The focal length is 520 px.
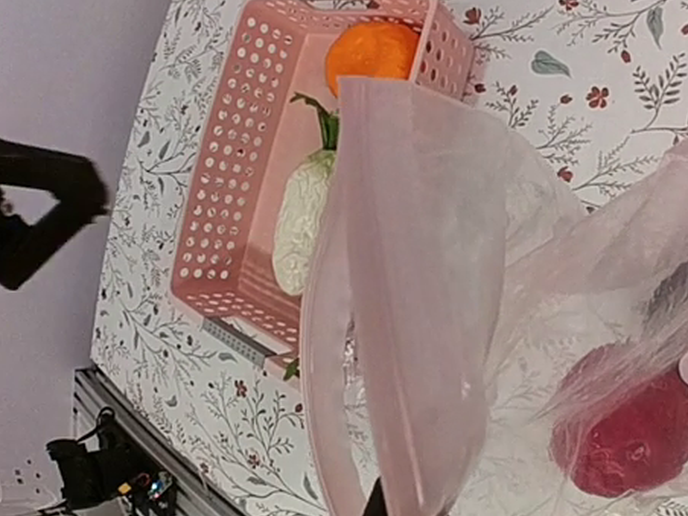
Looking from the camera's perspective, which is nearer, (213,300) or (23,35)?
(213,300)

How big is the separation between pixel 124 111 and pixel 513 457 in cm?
71.8

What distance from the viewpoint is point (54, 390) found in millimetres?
763

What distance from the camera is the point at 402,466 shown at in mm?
85

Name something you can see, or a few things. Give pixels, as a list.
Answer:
- zip-top bag (411,321)

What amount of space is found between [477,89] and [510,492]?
287mm

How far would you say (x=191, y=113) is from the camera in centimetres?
60.3

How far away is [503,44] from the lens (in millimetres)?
360

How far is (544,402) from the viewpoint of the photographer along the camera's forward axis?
27.3cm

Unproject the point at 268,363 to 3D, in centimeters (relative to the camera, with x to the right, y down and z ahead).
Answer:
(-5.6, 7.7, 37.7)

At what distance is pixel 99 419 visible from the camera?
69.2cm

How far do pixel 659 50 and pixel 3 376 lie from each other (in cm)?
90.7

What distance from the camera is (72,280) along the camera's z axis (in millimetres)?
750

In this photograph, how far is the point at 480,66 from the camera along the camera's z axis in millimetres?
372

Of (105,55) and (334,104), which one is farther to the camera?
(105,55)

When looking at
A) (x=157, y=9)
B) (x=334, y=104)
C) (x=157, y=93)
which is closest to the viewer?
(x=334, y=104)

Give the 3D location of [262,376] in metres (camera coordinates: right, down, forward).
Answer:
(-0.081, 0.117, 0.501)

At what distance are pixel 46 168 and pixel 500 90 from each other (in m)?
0.321
